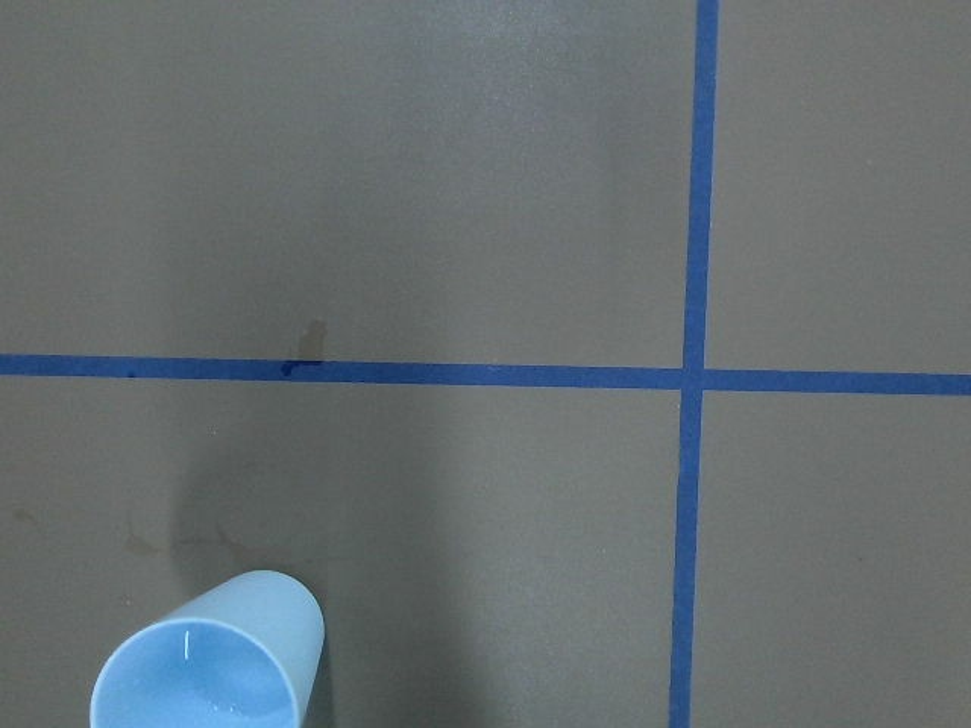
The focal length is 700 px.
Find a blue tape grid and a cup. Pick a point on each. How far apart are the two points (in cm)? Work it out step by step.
Blue tape grid: pixel (692, 379), depth ≈ 32.8 cm
Cup: pixel (231, 660), depth ≈ 32.7 cm
Gap across the image ≈ 25.2 cm
Depth gap = 32.8 - 32.7 = 0.1 cm
Distance = √(gap across the image² + depth gap²) = √(25.2² + 0.1²) = 25.2 cm
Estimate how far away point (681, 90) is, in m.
0.320
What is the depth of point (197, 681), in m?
0.310
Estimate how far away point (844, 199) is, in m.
0.322
